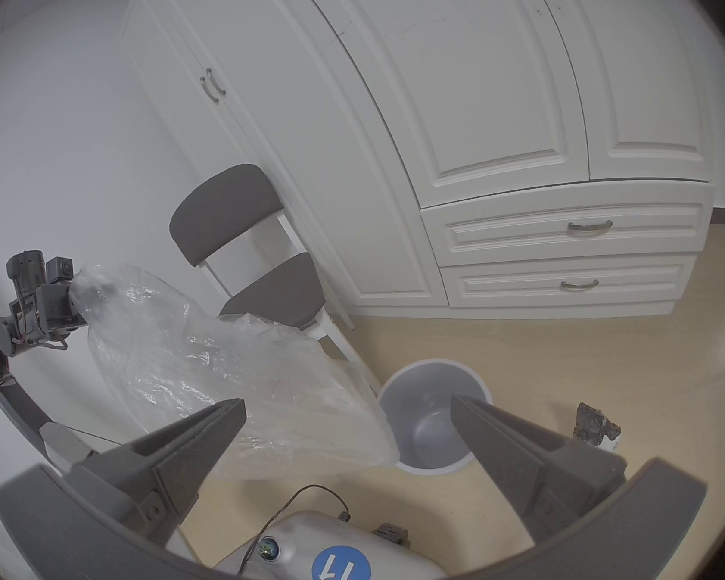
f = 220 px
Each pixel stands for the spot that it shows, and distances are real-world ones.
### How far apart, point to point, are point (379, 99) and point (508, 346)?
75.0 cm

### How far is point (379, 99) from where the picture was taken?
38.5 cm

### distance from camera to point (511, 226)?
46.3 cm

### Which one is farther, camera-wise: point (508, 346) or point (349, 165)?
point (508, 346)

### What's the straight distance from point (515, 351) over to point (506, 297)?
16.9 cm

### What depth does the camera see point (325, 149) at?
51.6 cm

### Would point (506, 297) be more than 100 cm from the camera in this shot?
no

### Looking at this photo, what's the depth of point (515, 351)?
60.4 cm

